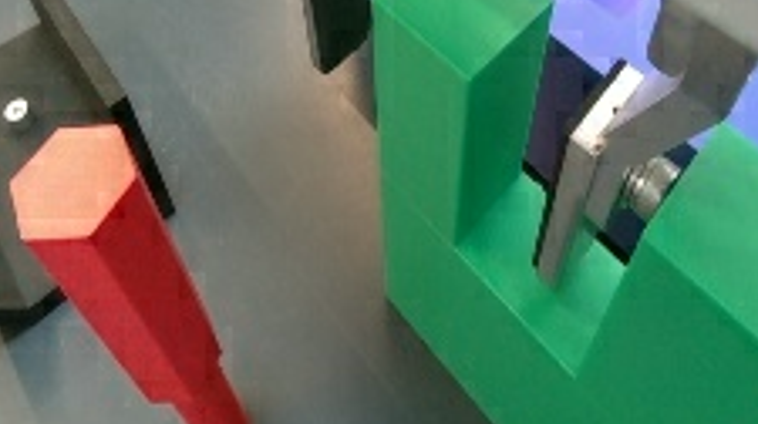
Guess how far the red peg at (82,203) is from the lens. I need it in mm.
Roughly 92 mm.
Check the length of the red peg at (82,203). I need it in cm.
Roughly 6.7 cm at its longest.
